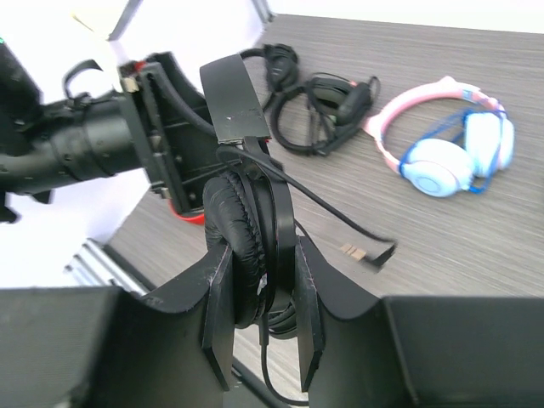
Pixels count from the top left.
Estimate depth: point column 163, row 231. Report lengths in millimetres. Format: JSON
=> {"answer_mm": 680}
Which of point column 523, row 129 or point column 263, row 142 is the shorter distance from the camera? Format: JSON
=> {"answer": "point column 263, row 142"}
Tell me the distance from the camera to point column 276, row 236. Report lengths in millimetres. Format: JSON
=> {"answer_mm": 129}
Looking from the camera, how much further away is point column 161, row 225 than point column 471, row 124, in millimetres? Format: JSON
=> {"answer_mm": 241}
Please estimate how far point column 161, row 225 lies from point column 240, row 238. Report lengths in millimetres. Format: JSON
=> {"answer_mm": 608}
please estimate depth for point column 240, row 238
Report lengths in millimetres. Format: JSON
=> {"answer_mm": 125}
How long would a straight line from point column 523, row 129 to point column 276, row 236 be, in millimetres? Format: JSON
=> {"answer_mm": 529}
